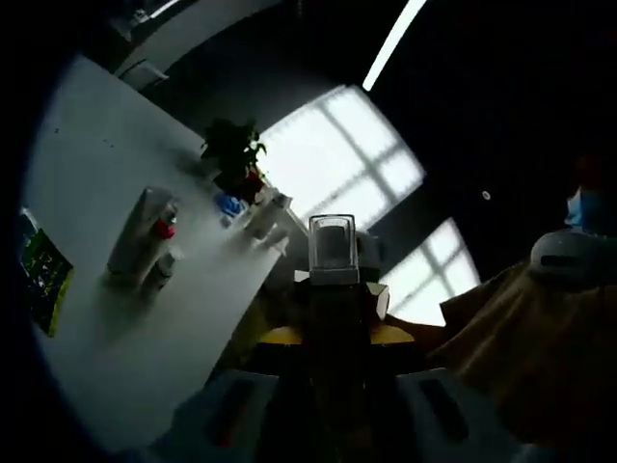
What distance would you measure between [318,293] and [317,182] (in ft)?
7.72

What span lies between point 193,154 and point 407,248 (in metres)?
2.52

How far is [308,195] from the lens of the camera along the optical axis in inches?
93.07

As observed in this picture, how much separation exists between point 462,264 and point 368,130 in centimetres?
239.7

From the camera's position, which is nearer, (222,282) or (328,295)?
(328,295)

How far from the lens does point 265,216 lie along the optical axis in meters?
0.92

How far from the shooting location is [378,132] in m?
2.35

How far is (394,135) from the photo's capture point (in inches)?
93.30

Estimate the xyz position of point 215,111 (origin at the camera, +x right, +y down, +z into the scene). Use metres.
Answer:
(-1.467, -1.614, 1.956)

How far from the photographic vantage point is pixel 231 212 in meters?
0.88

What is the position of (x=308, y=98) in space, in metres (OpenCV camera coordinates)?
(-0.259, -1.744, 2.150)

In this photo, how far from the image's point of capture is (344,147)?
2332 mm

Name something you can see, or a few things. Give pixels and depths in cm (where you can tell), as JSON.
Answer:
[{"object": "red-capped bottle", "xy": [166, 230], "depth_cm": 21.7}, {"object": "green packet", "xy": [43, 280]}, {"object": "pale tube", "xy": [135, 231]}, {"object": "white table", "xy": [116, 367]}, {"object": "small bottle", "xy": [160, 274], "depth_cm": 21.1}, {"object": "clear cap", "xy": [333, 249]}]

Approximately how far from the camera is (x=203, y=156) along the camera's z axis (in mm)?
735

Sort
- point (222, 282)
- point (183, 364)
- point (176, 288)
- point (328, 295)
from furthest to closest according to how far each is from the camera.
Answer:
1. point (222, 282)
2. point (176, 288)
3. point (183, 364)
4. point (328, 295)

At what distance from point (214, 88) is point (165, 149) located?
2242mm

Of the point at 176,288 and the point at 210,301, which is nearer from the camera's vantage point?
the point at 176,288

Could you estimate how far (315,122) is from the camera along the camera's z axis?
2246mm
